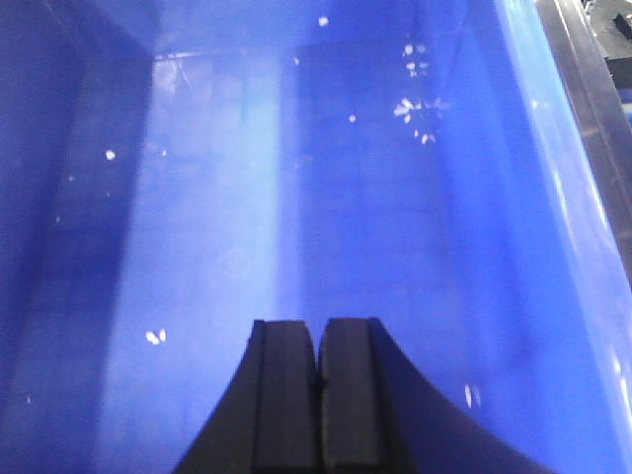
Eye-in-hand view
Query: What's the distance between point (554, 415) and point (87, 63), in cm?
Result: Just about 46.8 centimetres.
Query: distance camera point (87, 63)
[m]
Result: The depth is 0.467 metres.
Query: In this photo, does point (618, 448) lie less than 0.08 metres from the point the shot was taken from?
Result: No
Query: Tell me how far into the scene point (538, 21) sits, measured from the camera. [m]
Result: The camera is 0.227 metres from point (538, 21).
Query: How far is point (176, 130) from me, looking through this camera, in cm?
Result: 42.8 centimetres.
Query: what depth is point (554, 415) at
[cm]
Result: Approximately 19.8 centimetres.
